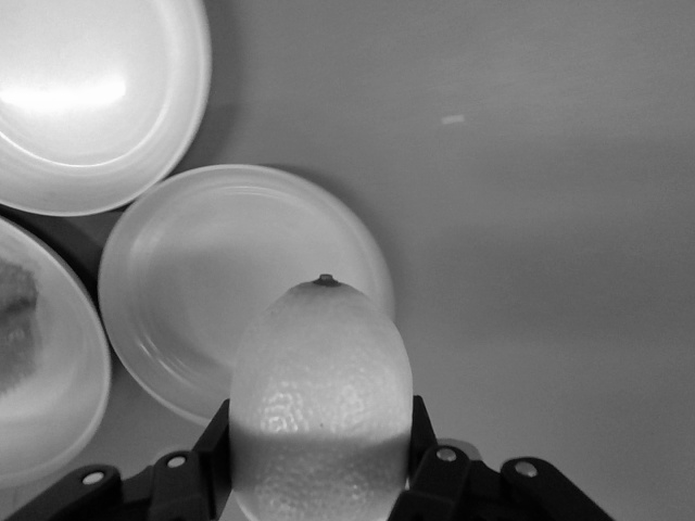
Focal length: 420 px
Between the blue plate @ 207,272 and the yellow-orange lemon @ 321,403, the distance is 0.206 m.
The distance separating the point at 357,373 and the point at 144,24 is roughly 0.245 m.
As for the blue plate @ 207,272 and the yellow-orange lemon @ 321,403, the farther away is the blue plate.
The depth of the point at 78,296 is 0.274 m.
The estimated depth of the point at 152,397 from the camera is 0.331 m.
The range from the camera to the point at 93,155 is 0.265 m.
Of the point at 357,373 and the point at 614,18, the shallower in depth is the point at 357,373.
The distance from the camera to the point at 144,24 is 0.243 m.
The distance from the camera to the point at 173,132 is 0.252 m.
